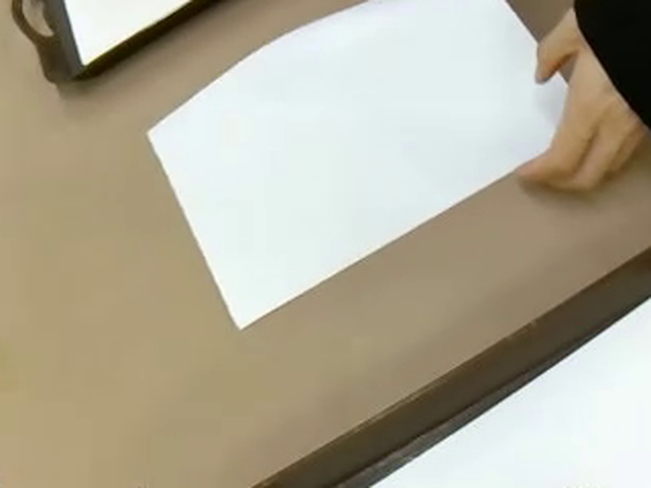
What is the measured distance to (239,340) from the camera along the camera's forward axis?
1.663 feet

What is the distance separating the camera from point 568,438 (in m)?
0.412

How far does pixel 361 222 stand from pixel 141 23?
324 mm

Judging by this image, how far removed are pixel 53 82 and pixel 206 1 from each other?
0.174 metres

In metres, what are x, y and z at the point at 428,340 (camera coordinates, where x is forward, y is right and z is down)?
(0.469, 0.066, 0.062)

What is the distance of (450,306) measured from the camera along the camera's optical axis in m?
0.475

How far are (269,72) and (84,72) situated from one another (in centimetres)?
18.0

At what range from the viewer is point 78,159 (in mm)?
629

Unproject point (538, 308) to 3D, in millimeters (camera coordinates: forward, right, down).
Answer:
(459, 137, 40)

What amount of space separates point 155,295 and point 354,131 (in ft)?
0.641

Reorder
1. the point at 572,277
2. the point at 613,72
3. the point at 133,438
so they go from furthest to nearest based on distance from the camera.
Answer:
the point at 133,438, the point at 572,277, the point at 613,72

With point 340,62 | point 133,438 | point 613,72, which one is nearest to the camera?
point 613,72

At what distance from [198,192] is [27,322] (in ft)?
0.582

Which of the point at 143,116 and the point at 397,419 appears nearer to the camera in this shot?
the point at 397,419

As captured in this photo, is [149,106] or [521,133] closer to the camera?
[521,133]

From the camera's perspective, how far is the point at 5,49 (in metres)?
0.739

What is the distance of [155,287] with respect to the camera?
545 mm

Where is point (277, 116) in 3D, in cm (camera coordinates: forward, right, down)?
(58.4, -3.9, -10.2)

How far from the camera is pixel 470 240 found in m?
0.491

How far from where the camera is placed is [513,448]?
41.9 cm

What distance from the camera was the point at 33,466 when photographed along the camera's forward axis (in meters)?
0.510

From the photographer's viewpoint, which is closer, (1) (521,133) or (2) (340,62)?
(1) (521,133)

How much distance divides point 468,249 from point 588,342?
10.4 centimetres
